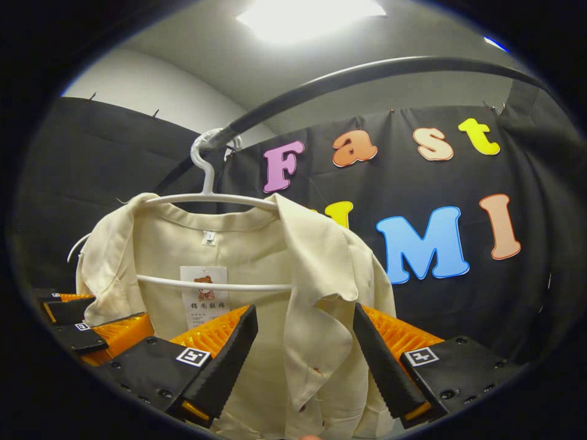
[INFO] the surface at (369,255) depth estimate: 0.17 m
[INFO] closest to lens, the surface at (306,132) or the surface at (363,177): The surface at (363,177)
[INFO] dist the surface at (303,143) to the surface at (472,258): 1.04 m
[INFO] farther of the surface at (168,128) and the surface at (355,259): The surface at (168,128)
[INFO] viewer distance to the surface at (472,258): 0.48 m
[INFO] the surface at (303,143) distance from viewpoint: 1.03 m
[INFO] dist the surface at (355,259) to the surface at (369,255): 0.02 m
